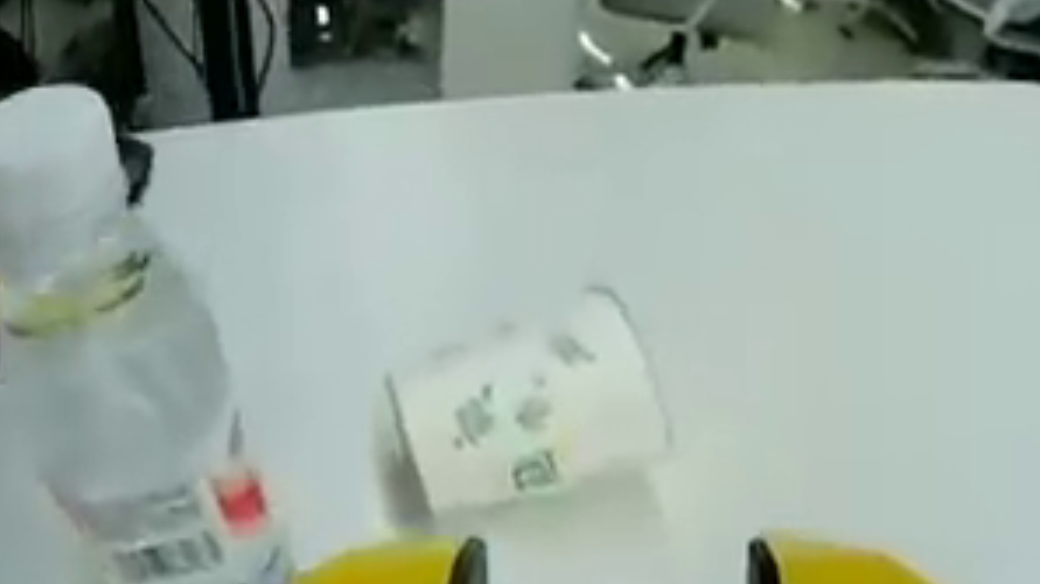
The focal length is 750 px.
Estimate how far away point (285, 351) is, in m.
0.30
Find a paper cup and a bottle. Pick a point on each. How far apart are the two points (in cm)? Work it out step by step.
Paper cup: at (548, 407), depth ≈ 23.9 cm
Bottle: at (110, 358), depth ≈ 12.1 cm
Difference across the image ≈ 8.6 cm
Depth difference = 23.9 - 12.1 = 11.8 cm
Straight-line distance = √(difference across the image² + depth difference²) = √(8.6² + 11.8²) = 14.6 cm
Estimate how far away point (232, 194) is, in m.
0.40
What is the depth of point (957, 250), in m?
0.44
